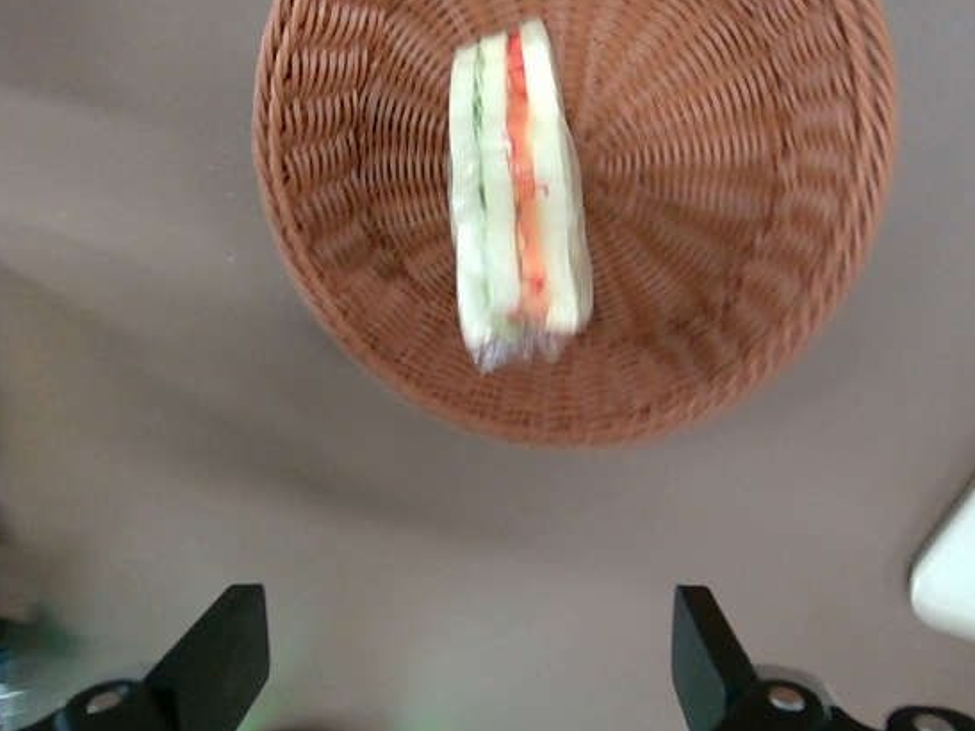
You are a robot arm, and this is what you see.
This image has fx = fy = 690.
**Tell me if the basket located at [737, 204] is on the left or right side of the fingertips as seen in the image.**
right

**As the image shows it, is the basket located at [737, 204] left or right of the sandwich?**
right

